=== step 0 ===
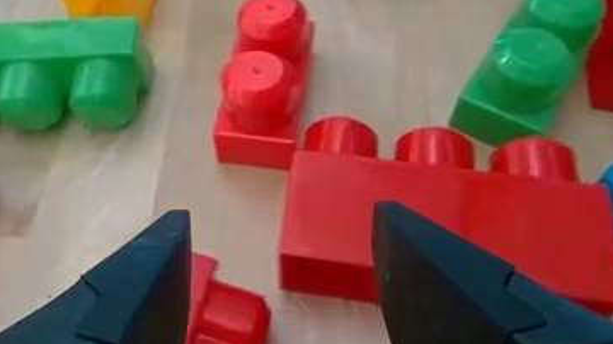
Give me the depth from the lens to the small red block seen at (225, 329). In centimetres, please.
15.8 cm
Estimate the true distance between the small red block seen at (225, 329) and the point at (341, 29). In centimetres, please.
15.1 cm
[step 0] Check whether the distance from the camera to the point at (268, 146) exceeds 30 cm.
nope
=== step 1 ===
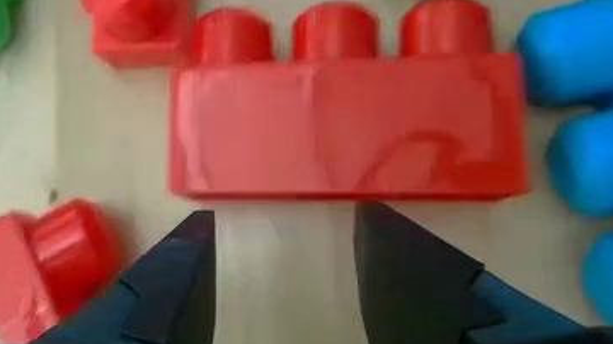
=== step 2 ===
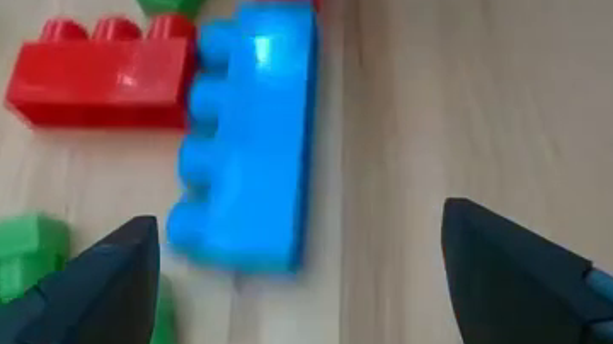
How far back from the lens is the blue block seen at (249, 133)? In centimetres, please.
24.6 cm
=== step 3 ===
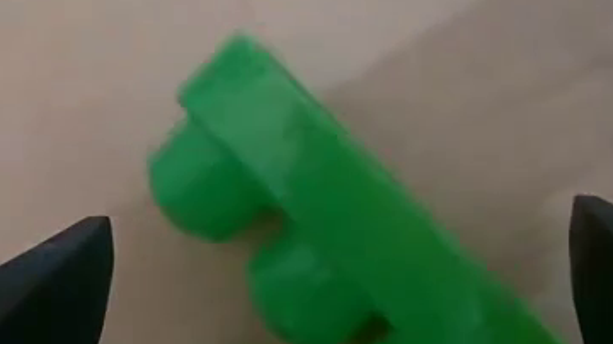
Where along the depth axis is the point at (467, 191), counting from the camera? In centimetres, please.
12.8 cm
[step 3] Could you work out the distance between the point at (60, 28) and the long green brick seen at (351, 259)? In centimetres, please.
8.7 cm
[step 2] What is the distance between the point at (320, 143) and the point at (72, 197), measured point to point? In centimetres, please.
13.1 cm
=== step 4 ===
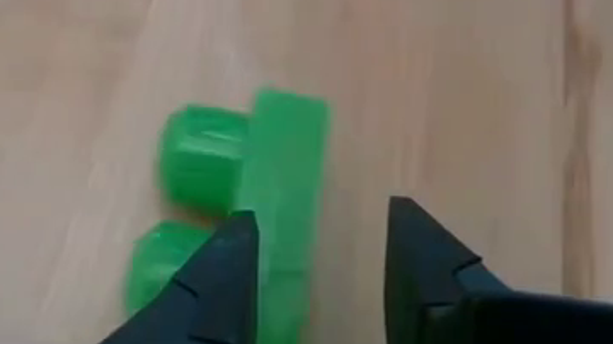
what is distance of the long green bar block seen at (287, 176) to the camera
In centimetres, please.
12.7 cm
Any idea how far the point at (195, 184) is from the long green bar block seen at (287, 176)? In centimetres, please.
2.3 cm
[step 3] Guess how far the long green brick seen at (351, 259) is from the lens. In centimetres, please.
9.2 cm
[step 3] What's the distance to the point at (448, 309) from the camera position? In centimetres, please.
9.3 cm
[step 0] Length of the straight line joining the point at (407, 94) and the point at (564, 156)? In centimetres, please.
6.7 cm
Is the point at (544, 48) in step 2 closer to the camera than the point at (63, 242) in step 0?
nope
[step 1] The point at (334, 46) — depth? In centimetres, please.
15.9 cm
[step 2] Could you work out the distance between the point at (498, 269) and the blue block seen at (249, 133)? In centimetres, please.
17.0 cm
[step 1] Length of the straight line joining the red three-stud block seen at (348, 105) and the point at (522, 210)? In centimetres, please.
6.6 cm
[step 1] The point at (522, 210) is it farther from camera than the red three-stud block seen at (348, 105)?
yep
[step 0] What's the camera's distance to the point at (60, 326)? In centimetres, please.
6.3 cm
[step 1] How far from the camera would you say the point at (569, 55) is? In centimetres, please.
15.8 cm
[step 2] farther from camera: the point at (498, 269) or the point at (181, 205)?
the point at (181, 205)
